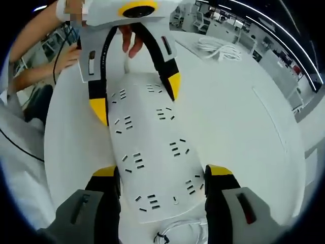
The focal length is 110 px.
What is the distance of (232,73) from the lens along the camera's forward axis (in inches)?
10.47

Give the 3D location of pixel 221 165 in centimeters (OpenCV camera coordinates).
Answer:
(8.9, 6.7, 13.6)

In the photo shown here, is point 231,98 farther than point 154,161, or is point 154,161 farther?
point 231,98

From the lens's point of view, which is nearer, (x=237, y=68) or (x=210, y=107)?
(x=210, y=107)

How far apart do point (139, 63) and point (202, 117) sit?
182 millimetres

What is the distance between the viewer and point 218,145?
151 millimetres

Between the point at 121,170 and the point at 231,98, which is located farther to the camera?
the point at 231,98

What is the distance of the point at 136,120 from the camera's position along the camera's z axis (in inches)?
4.78

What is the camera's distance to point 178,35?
0.359 meters

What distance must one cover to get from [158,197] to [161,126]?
7.7cm

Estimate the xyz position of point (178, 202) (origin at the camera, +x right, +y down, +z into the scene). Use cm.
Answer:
(1.6, 8.1, 8.4)

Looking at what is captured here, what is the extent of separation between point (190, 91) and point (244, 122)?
0.135 meters

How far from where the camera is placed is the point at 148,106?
0.131 metres

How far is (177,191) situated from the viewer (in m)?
0.090

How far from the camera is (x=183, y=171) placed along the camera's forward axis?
101 mm

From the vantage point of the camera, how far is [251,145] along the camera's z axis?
15.7cm

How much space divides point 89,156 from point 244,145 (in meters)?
0.258
